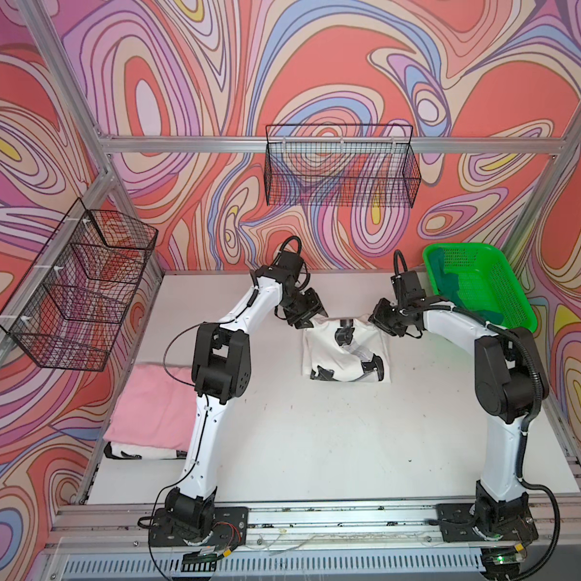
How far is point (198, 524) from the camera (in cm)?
64.3
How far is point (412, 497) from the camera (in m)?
0.79
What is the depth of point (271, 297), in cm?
74.3
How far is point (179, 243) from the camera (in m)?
1.20
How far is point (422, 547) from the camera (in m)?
0.73
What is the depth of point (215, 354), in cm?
67.6
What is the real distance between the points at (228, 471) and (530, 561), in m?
0.68
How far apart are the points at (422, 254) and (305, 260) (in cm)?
39.8
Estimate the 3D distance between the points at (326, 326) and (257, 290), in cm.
34.5
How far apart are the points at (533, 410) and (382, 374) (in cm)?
42.0
